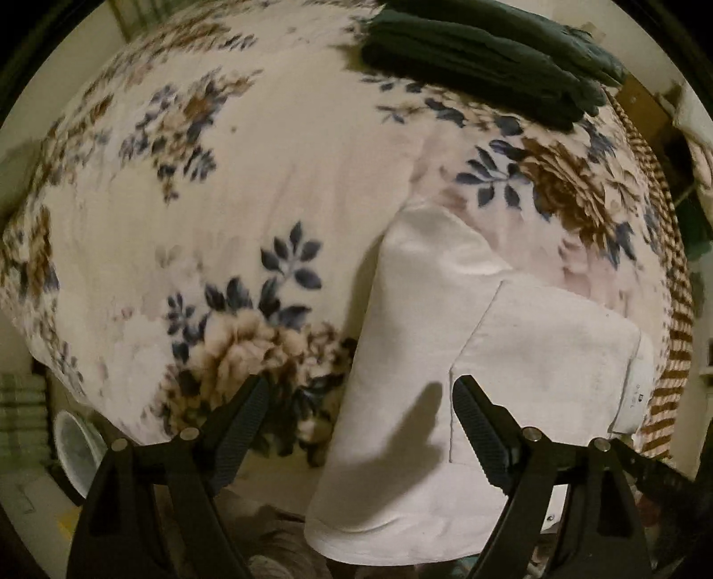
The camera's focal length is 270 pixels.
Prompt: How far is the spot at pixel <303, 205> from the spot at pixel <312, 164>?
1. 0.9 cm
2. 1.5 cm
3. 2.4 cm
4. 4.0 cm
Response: 4

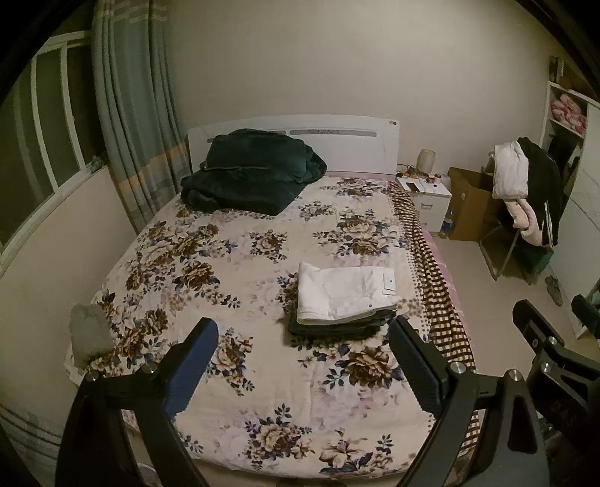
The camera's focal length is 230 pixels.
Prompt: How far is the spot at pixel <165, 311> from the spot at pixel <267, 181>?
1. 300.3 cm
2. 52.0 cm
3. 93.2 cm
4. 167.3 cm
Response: 3

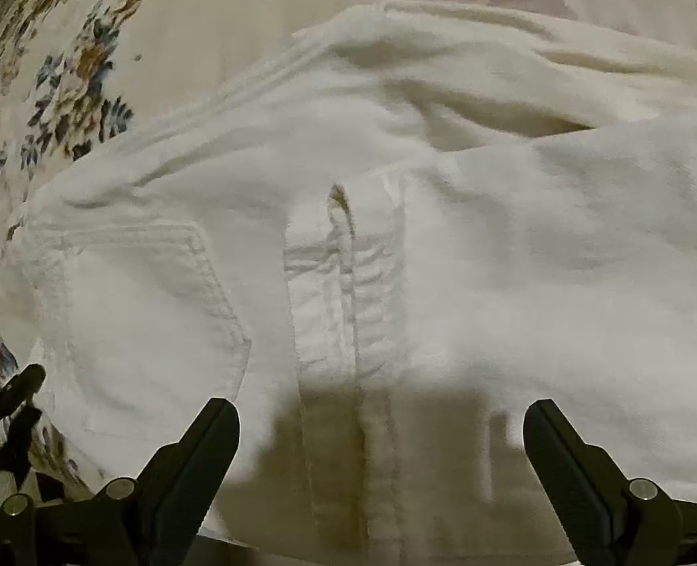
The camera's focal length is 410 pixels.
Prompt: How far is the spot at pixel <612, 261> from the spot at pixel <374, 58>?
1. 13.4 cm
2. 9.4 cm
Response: 1

